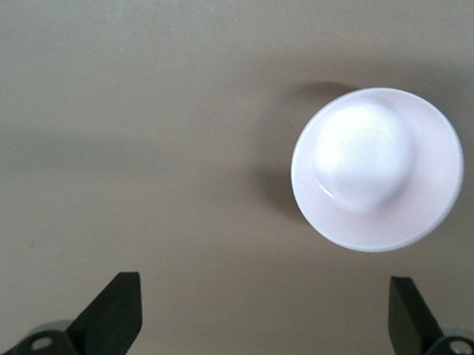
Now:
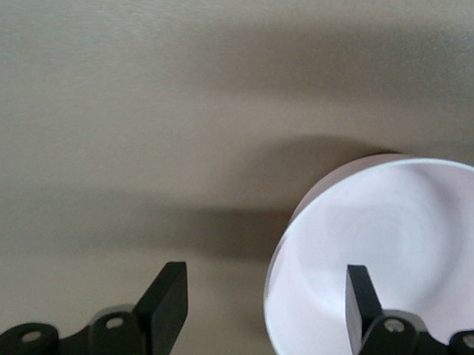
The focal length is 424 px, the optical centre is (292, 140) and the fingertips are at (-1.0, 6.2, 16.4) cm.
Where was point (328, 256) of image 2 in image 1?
[331, 163]
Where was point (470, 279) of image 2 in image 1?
[420, 178]
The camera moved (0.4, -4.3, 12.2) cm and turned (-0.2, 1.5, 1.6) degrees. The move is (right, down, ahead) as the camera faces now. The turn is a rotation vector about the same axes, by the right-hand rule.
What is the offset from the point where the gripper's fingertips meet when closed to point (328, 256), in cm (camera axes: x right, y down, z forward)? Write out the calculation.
In image 1: (331, 163)
Lens distortion: small
With the camera's turn undone = (331, 163) rotated by (0.2, -1.5, -1.6) degrees = (320, 161)
Parallax in y = 161 − 256 = -95 px
Pixels from centre = 161 − 140 = 21 px
Depth = (focal length × move down − pixels from centre × move ahead) ÷ parallax = (424 × (-4.3) − 21 × 12.2) ÷ (-95) = (-1823.2 − 256.2) ÷ (-95) = -2079.4 ÷ (-95) = 21.9 cm
Right of the camera = (x − centre x) × depth ÷ focal length = (328 − 292) × 21.9 ÷ 424 = 1.9 cm
Down from the camera = (y − centre y) × depth ÷ focal length = (256 − 140) × 21.9 ÷ 424 = 6.0 cm
Offset = (right, down, depth) − fingertips = (1.9, 6.0, 21.9) − (-1.0, 6.2, 16.4) = (2.9, -0.2, 5.5) cm
Between the fingers? no
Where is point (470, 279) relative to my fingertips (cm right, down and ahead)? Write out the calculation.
In image 1: (420, 178)
Lens distortion: small
With the camera's turn undone = (420, 178) rotated by (0.2, -1.5, -1.6) degrees = (409, 173)
Parallax in y = 173 − 279 = -106 px
Pixels from centre = 173 − 140 = 33 px
Depth = (focal length × move down − pixels from centre × move ahead) ÷ parallax = (424 × (-4.3) − 33 × 12.2) ÷ (-106) = (-1823.2 − 402.6) ÷ (-106) = -2225.8 ÷ (-106) = 21.0 cm
Right of the camera = (x − centre x) × depth ÷ focal length = (470 − 292) × 21.0 ÷ 424 = 8.8 cm
Down from the camera = (y − centre y) × depth ÷ focal length = (279 − 140) × 21.0 ÷ 424 = 6.9 cm
Offset = (right, down, depth) − fingertips = (8.8, 6.9, 21.0) − (-1.0, 6.2, 16.4) = (9.8, 0.7, 4.6) cm
Between the fingers? no
